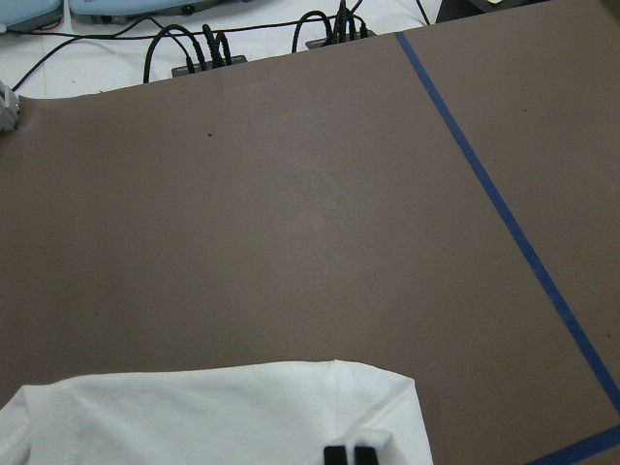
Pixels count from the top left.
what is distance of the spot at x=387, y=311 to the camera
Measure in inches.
12.8 in
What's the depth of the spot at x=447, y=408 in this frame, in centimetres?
29.5 cm
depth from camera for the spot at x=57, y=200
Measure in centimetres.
36.0 cm
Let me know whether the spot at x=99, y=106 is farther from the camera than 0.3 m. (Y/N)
Y
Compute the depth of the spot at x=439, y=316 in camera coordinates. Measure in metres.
0.325 m
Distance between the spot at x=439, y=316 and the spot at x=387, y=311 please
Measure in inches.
1.5 in
